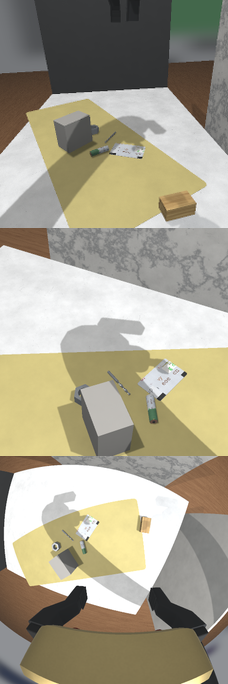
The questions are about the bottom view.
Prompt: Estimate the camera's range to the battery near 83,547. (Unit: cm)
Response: 38.2

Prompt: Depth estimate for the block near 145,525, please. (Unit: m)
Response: 0.324

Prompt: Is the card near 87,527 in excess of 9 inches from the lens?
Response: Yes.

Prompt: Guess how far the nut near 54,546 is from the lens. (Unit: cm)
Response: 39.2

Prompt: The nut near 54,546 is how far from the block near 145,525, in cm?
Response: 35.7

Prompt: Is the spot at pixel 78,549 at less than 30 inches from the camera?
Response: Yes.

